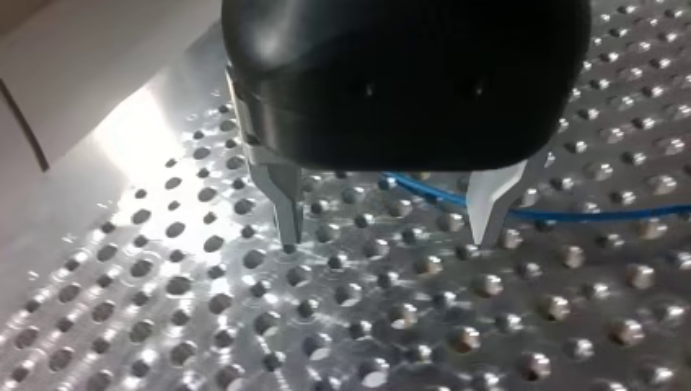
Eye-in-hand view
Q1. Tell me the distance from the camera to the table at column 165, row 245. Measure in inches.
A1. 7.7

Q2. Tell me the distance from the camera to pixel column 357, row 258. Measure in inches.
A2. 6.9

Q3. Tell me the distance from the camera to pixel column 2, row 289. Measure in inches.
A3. 7.8

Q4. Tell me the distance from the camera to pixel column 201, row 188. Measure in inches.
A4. 8.4

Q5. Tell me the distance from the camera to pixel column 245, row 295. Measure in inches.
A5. 6.9

